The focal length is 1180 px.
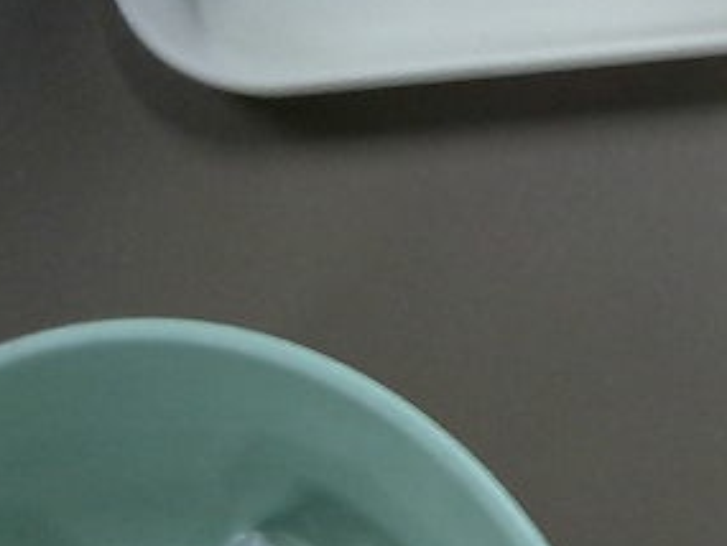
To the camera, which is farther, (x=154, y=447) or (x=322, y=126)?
(x=322, y=126)

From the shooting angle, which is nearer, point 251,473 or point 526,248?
point 251,473

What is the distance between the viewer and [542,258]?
22.6cm

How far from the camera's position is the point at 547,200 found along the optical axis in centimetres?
22.7

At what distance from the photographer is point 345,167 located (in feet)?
0.773

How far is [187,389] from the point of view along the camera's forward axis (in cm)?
18.8

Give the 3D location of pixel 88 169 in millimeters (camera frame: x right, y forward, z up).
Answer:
(-55, 246, 21)

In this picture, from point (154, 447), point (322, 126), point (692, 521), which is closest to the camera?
point (154, 447)

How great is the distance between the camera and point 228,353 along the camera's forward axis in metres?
0.184

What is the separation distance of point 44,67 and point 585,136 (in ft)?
0.366

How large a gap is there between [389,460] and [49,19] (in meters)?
0.122

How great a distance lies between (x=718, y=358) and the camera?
0.712 feet

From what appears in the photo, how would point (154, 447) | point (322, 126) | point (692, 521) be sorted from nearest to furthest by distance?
point (154, 447) < point (692, 521) < point (322, 126)

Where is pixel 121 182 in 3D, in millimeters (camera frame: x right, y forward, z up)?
(-48, 244, 18)

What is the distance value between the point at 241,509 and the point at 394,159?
0.074m

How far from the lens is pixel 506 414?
8.79 inches

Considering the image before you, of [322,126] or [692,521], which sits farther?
[322,126]

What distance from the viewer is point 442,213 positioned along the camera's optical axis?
0.757 ft

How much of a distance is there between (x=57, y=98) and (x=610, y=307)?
12.0 cm

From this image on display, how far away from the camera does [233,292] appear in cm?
23.7

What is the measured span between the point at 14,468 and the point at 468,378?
80mm

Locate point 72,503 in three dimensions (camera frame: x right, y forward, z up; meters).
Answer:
(-0.045, 0.198, -0.036)

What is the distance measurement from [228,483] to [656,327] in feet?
0.271
